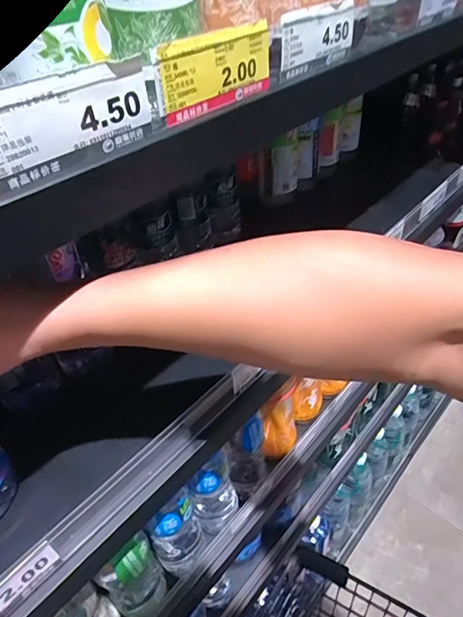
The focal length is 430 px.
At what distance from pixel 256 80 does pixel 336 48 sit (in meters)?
0.100

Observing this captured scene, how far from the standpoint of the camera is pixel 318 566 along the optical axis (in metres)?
0.646

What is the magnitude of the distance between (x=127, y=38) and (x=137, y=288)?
0.131 metres

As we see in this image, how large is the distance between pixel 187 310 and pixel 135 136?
0.319ft

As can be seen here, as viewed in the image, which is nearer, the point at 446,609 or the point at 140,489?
the point at 140,489

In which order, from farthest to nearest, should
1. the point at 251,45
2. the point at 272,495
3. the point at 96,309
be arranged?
the point at 272,495
the point at 251,45
the point at 96,309

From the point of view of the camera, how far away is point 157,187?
53.4 centimetres

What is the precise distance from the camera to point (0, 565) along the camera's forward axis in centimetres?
34.7

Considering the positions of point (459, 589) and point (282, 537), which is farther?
point (459, 589)

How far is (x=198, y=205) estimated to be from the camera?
0.588 meters

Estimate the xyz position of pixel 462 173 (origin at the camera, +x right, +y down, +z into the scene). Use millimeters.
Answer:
(401, -236, 748)

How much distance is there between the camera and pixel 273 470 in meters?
0.642

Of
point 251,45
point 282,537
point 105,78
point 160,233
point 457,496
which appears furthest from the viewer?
point 457,496

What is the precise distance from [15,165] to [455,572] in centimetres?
159.0

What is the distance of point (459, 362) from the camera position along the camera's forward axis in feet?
0.745

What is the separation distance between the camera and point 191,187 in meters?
0.568

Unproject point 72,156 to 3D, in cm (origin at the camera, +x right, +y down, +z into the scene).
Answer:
(-7.8, -7.4, 21.0)

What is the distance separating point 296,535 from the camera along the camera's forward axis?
888mm

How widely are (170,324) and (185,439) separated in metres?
0.190

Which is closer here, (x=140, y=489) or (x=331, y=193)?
(x=140, y=489)

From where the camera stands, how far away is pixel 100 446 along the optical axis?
0.405 m

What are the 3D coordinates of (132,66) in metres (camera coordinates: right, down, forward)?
(-0.049, -0.119, 0.213)

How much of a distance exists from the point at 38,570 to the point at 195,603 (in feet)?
1.045
